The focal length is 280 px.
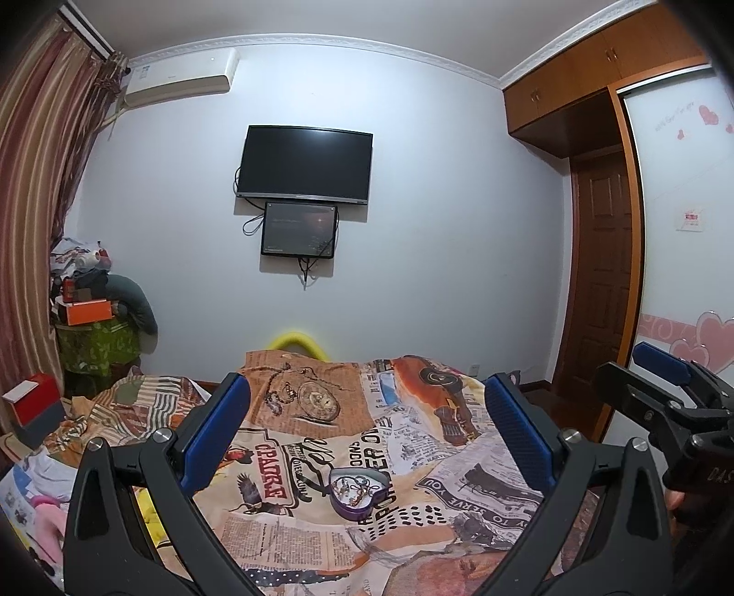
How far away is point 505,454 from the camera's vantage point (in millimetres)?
479

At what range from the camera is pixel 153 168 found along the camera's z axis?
4.142 feet

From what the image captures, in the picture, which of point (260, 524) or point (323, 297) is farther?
point (323, 297)

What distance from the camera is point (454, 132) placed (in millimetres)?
1632

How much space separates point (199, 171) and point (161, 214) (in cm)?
35.0

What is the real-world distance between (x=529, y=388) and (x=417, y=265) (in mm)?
1511

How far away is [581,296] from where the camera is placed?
176.9 cm

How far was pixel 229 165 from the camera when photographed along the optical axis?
54.42 inches

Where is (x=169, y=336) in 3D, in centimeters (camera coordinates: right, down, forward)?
(-122.6, 25.7, 141.9)

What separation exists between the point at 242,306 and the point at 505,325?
5.848 ft

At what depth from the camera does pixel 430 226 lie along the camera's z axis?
5.508ft

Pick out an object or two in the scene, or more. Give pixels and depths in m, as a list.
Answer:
- newspaper-print cover (413, 440): 0.545 m
- television (305, 164): 1.415 m
- wooden door (601, 275): 1.559 m
- purple heart-shaped tin (357, 492): 0.368 m

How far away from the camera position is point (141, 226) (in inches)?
50.96

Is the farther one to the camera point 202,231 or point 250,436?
point 202,231

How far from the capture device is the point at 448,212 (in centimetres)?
169.3

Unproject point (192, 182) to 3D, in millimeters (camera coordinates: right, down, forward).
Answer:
(-1039, -670, 1345)

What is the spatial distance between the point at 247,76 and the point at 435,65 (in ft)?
4.413

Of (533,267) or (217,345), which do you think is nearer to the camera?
(217,345)
